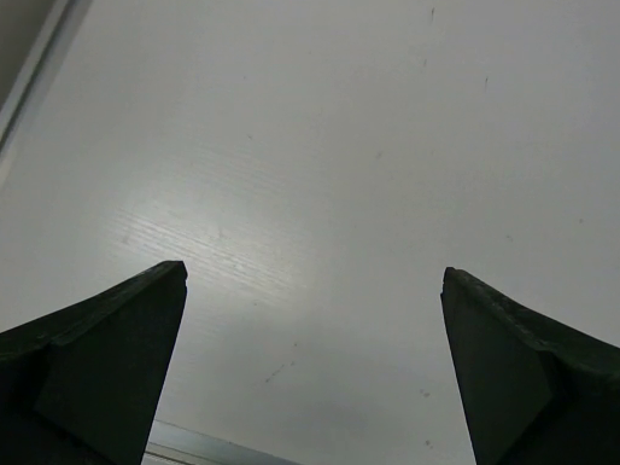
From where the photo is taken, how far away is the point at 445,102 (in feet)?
1.459

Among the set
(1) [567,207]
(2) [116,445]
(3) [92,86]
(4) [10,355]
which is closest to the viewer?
(4) [10,355]

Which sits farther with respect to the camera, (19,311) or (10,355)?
(19,311)

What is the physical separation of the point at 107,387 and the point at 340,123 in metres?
0.362

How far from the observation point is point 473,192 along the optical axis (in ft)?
1.424

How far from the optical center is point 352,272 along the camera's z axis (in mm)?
412

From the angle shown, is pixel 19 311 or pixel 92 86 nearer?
pixel 19 311

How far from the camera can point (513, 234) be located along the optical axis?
0.432 m

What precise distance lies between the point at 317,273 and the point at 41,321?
0.318m

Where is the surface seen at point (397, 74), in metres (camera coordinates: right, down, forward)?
(0.084, -0.150, 0.444)

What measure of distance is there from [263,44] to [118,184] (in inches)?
7.11

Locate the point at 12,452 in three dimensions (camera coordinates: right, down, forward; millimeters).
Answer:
(-44, 33, 73)

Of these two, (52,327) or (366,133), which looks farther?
(366,133)

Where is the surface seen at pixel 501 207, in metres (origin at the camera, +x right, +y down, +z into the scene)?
(0.179, -0.024, 0.435)

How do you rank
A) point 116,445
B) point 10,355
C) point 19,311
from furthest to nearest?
point 19,311 > point 116,445 > point 10,355

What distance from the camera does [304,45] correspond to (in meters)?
0.439

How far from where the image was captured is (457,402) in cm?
40.5

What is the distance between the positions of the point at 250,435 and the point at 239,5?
1.243 feet

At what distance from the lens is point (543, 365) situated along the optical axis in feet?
0.256

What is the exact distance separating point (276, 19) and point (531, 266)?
330 millimetres

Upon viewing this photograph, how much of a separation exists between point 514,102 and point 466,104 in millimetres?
51

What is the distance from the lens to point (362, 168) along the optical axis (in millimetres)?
427

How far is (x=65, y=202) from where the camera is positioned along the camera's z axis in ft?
1.306
